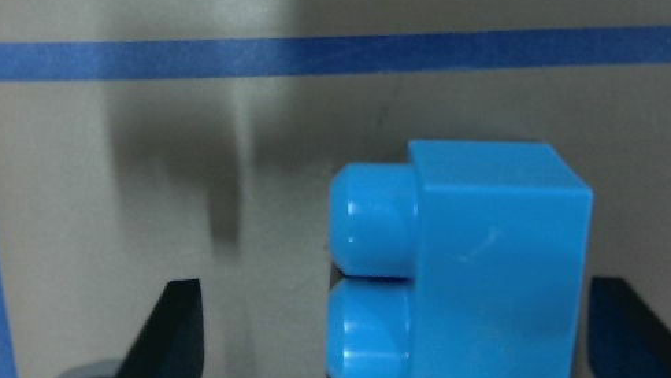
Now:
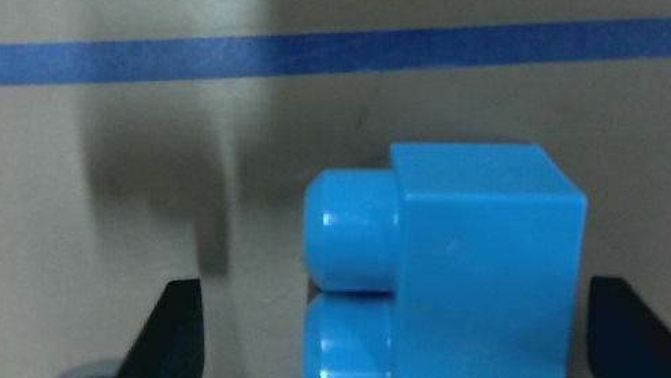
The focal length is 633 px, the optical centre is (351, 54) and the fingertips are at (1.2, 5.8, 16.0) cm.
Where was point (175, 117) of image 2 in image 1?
[209, 113]
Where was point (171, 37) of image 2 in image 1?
[207, 38]
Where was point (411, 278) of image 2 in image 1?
[429, 266]
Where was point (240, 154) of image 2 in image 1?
[269, 149]
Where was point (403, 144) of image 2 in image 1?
[422, 141]
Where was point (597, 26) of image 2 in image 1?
[605, 33]
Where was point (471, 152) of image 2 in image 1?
[485, 148]
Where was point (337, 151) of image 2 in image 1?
[359, 147]
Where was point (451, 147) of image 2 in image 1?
[466, 143]
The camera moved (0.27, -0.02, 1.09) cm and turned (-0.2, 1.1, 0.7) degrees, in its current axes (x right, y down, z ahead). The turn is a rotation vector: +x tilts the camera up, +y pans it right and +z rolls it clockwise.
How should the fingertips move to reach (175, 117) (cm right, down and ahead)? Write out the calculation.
In image 1: (209, 113)
Lens distortion: small
With the camera's turn undone = (209, 113) rotated by (0.2, -1.1, -0.7) degrees = (197, 113)
Disparity in x = 197 - 175 = 22 px
Pixels from centre = 197 - 351 = -154 px
Depth = (focal length * move right - pixels from centre * move ahead) / disparity = (633 * 0.27 - (-154) * 1.09) / 22 = (170.91 - (-167.86)) / 22 = 338.77 / 22 = 15.4 cm
Right of the camera = (x - centre x) * depth / focal length = (175 - 351) * 15.4 / 633 = -4.3 cm
Down from the camera = (y - centre y) * depth / focal length = (117 - 54) * 15.4 / 633 = 1.5 cm
Offset = (right, down, depth) - fingertips = (-4.3, 1.5, 15.4) - (1.2, 5.8, 16.0) = (-5.5, -4.3, -0.6) cm
Would closing now pinch that exact spot? no
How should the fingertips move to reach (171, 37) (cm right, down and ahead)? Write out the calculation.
In image 1: (207, 38)
Lens distortion: small
With the camera's turn undone = (207, 38) rotated by (0.2, -1.1, -0.7) degrees = (194, 38)
Disparity in x = 194 - 171 = 23 px
Pixels from centre = 194 - 351 = -157 px
Depth = (focal length * move right - pixels from centre * move ahead) / disparity = (633 * 0.27 - (-157) * 1.09) / 23 = (170.91 - (-171.13)) / 23 = 342.04 / 23 = 14.9 cm
Right of the camera = (x - centre x) * depth / focal length = (171 - 351) * 14.9 / 633 = -4.2 cm
Down from the camera = (y - centre y) * depth / focal length = (37 - 54) * 14.9 / 633 = -0.4 cm
Offset = (right, down, depth) - fingertips = (-4.2, -0.4, 14.9) - (1.2, 5.8, 16.0) = (-5.4, -6.2, -1.1) cm
Would closing now pinch that exact spot? no
